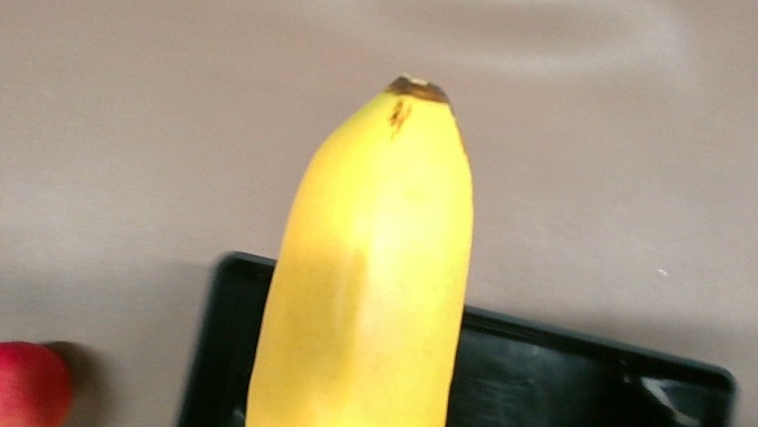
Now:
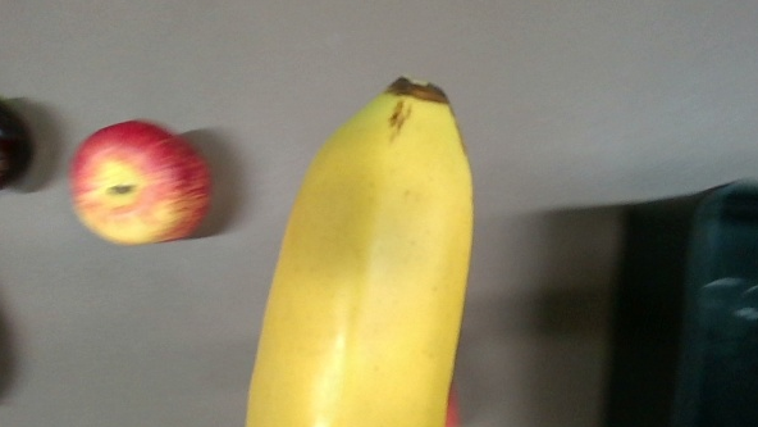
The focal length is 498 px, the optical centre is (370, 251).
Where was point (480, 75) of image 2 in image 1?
[163, 147]
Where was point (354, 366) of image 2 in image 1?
moved
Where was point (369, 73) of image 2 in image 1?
[74, 127]
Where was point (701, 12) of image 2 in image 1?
hidden
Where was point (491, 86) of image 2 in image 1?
[169, 158]
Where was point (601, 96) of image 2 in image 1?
[253, 184]
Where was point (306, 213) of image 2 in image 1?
moved
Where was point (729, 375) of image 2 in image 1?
out of view
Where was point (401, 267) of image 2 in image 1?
moved
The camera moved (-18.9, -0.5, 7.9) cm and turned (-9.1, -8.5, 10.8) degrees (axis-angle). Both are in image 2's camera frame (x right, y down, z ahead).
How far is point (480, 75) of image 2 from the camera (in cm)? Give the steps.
Same point in image 1: (163, 147)
Lens distortion: small
With the camera's turn undone = (163, 147) rotated by (9.1, 8.5, -10.8) degrees = (216, 103)
Shift in x = 216 − 480 = -264 px
Pixels from centre = 216 − 370 = -154 px
Depth = (focal length × move right − pixels from centre × move ahead) ÷ shift = (498 × (-18.9) − (-154) × 7.9) ÷ (-264) = (-9412.2 − (-1216.6)) ÷ (-264) = -8195.6 ÷ (-264) = 31.0 cm
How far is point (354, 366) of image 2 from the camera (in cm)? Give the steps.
Same point in image 1: it moved, so can't triangulate
Depth by eye ≈ 9.6 cm
